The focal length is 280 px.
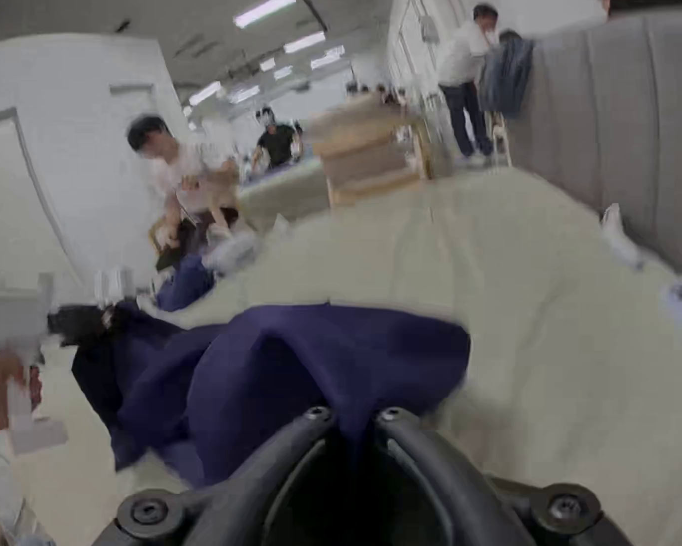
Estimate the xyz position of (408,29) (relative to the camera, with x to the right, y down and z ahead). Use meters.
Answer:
(1.131, -4.315, 3.703)

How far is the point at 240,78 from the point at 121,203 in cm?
654.5

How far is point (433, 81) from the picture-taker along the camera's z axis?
3725mm

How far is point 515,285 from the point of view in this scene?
0.367 m

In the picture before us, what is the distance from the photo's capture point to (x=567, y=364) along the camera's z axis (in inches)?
9.28

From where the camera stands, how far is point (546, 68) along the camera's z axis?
39.2 cm

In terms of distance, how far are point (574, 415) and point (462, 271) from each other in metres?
0.291

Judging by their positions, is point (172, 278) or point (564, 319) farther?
point (172, 278)

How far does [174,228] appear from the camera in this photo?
1.359 meters

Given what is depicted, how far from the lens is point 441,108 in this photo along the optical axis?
12.567 ft

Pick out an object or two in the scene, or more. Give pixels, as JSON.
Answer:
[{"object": "shirt", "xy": [270, 370]}]

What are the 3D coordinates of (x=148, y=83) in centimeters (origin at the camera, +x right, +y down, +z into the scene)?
(-244.0, -234.2, 248.3)

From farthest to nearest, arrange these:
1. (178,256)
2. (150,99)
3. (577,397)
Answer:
(150,99)
(178,256)
(577,397)

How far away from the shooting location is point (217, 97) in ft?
22.418

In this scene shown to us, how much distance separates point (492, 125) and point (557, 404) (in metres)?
2.884

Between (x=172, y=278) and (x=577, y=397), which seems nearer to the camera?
(x=577, y=397)

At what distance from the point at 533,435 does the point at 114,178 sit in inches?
127.01

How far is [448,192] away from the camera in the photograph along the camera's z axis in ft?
2.515
